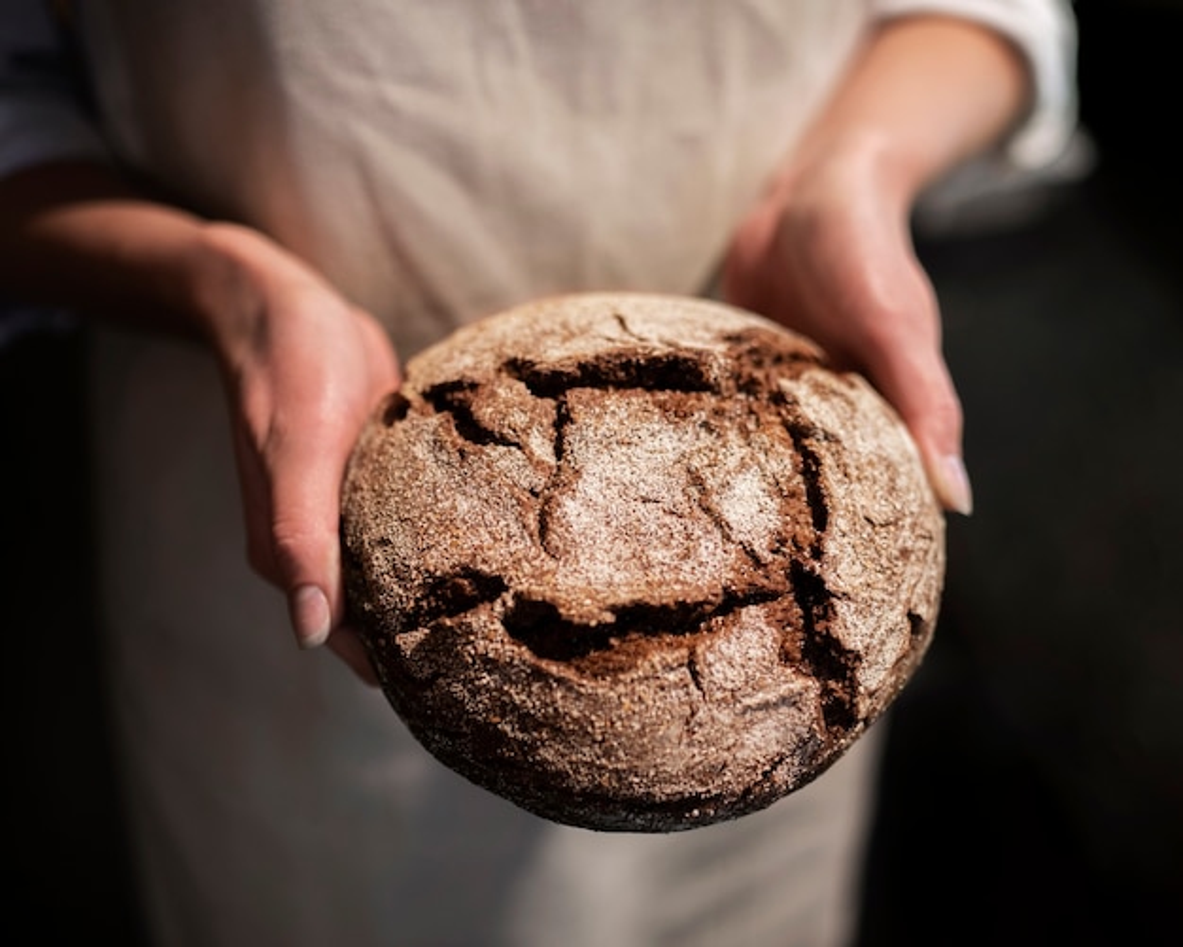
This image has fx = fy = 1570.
[request] is the surface at (394, 61) closer than 1 m to the camera
Write 1 for yes and 0 for no.
[reply] 1
[request] Say the depth of the cracked bread crust at (637, 560).
[reply] About 0.540 m.
[request] Give the depth of the surface at (851, 214) relative to the camera.
[reply] About 0.672 m.
[request] How far away does the surface at (821, 556) sit from the point where this was shot?
[reply] About 0.548 m.
[request] please estimate depth for the surface at (382, 462)
[reply] About 0.577 m.
